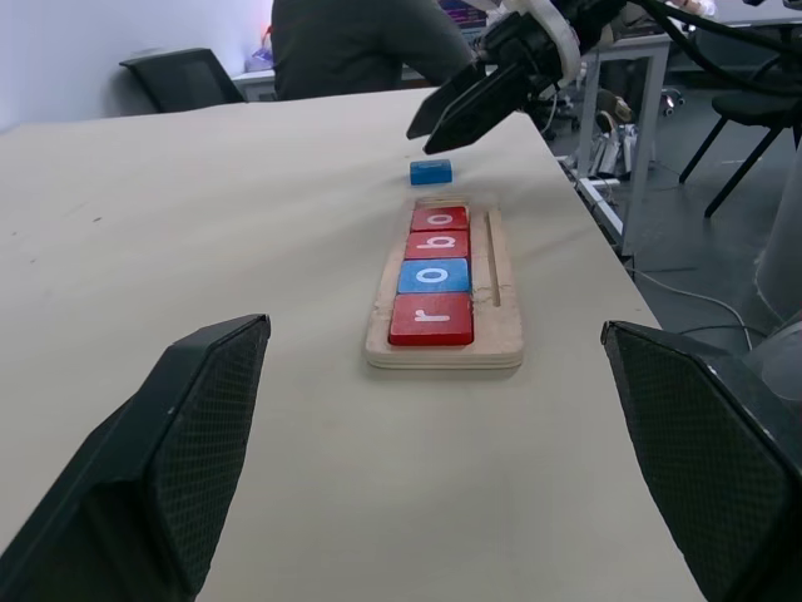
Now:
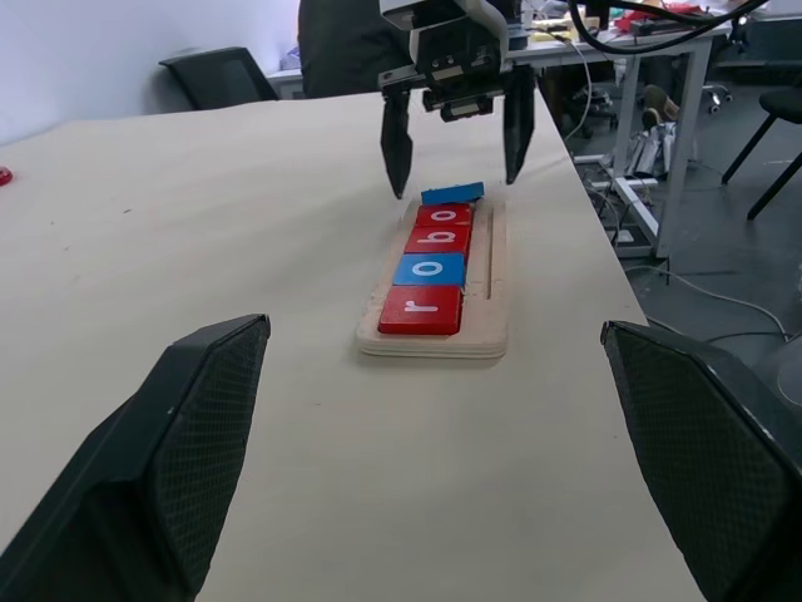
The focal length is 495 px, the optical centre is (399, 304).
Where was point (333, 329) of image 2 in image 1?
[337, 341]
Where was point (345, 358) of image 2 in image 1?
[353, 371]
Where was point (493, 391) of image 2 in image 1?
[514, 402]
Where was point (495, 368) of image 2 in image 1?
[513, 377]
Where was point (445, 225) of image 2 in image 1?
[443, 229]
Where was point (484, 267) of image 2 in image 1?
[488, 273]
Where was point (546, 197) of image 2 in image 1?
[539, 200]
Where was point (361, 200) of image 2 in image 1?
[349, 204]
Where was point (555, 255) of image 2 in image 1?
[556, 258]
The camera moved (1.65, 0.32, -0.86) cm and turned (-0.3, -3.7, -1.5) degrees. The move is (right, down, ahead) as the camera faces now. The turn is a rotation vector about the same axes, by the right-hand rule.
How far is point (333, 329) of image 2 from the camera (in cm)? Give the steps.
Same point in image 1: (337, 341)
Lens distortion: small
Without the rotation = (337, 341) rotated by (0.3, 3.7, 1.5) degrees = (368, 337)
Parallax in x = 368 - 333 = 35 px
Pixels from centre = 368 - 399 = -31 px
Depth = (focal length × move right - pixels from centre × move ahead) / parallax = (495 × 1.65 - (-31) × (-0.86)) / 35 = (816.75 - 26.66) / 35 = 790.09 / 35 = 22.6 cm
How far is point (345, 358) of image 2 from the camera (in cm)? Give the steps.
Same point in image 1: (353, 371)
Lens distortion: small
Without the rotation = (353, 371) rotated by (0.3, 3.7, 1.5) degrees = (383, 367)
Parallax in x = 383 - 345 = 38 px
Pixels from centre = 383 - 399 = -16 px
Depth = (focal length × move right - pixels from centre × move ahead) / parallax = (495 × 1.65 - (-16) × (-0.86)) / 38 = (816.75 - 13.76) / 38 = 802.99 / 38 = 21.1 cm
